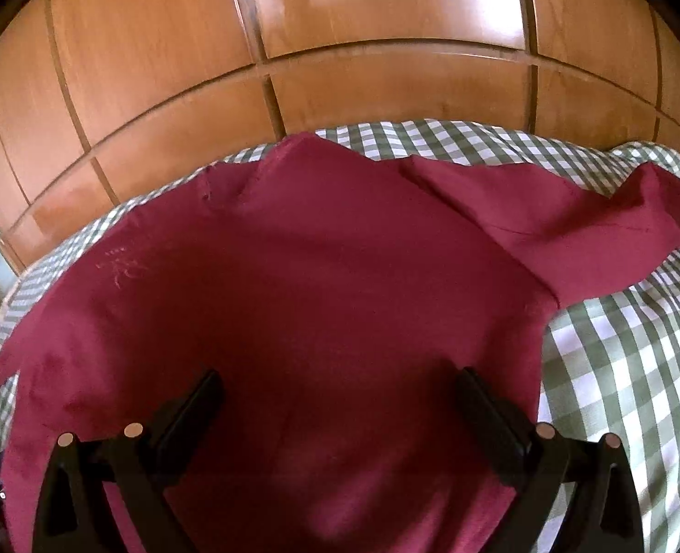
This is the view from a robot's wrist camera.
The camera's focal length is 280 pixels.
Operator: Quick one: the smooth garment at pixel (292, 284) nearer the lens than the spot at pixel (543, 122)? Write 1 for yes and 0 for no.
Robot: 1
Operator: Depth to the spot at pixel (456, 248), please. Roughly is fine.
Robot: About 6 inches.
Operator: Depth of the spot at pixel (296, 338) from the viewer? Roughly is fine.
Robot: About 5 inches.
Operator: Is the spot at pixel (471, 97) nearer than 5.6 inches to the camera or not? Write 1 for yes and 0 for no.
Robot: 0
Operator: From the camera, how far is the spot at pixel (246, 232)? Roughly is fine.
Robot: About 7 inches.
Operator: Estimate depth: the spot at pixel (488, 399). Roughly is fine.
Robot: About 3 inches.
